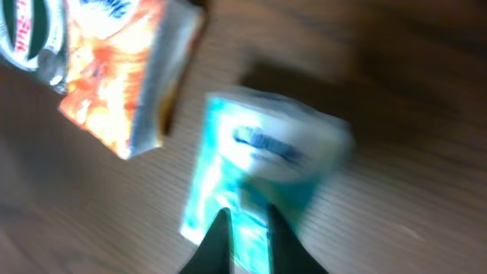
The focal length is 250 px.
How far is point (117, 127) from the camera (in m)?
0.112
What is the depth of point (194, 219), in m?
0.114
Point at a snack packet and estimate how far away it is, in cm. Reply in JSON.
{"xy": [132, 35], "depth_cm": 8.8}
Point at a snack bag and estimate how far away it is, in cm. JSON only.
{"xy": [33, 22], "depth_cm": 11.3}
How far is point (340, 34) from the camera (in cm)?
9.3
